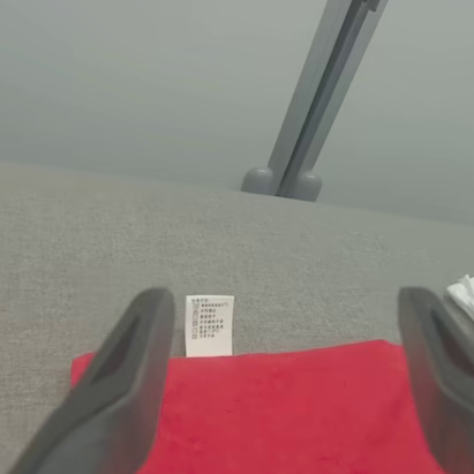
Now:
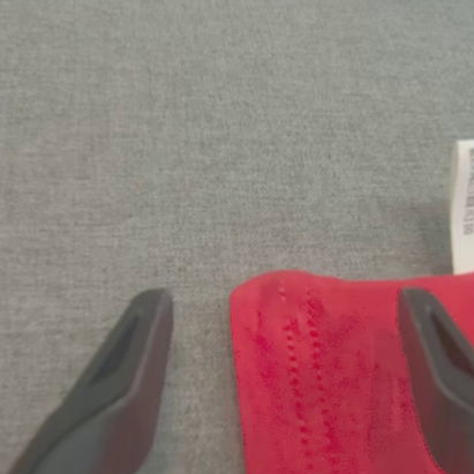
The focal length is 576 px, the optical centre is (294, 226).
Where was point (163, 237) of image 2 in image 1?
[42, 340]
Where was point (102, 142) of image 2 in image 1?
[13, 293]
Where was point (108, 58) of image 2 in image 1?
[20, 249]
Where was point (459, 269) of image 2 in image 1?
[189, 355]
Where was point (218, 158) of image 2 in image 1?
[75, 303]
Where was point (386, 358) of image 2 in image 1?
hidden
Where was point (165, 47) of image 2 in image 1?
[53, 245]
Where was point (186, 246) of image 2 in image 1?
[53, 344]
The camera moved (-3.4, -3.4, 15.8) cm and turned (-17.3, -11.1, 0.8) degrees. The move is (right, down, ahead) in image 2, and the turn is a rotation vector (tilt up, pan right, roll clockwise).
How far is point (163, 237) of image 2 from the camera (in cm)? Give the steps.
Match in image 1: (42, 340)
Lens distortion: small
Without the rotation = (42, 340) rotated by (17.3, 11.1, -0.8) degrees = (169, 165)
Parallax in y = 165 − 237 = -72 px
Pixels from centre = 165 − 226 = -61 px
Depth = (focal length × move down − pixels from centre × move ahead) / parallax = (576 × (-3.4) − (-61) × 15.8) / (-72) = (-1958.4 − (-963.8)) / (-72) = -994.6 / (-72) = 13.8 cm
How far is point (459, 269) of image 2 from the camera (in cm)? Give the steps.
Match in image 1: (189, 355)
Lens distortion: small
Without the rotation = (189, 355) rotated by (17.3, 11.1, -0.8) degrees = (304, 178)
Parallax in x = 304 − 459 = -155 px
Pixels from centre = 304 − 294 = 10 px
Depth = (focal length × move right − pixels from centre × move ahead) / parallax = (576 × (-3.4) − 10 × 15.8) / (-155) = (-1958.4 − 158) / (-155) = -2116.4 / (-155) = 13.7 cm
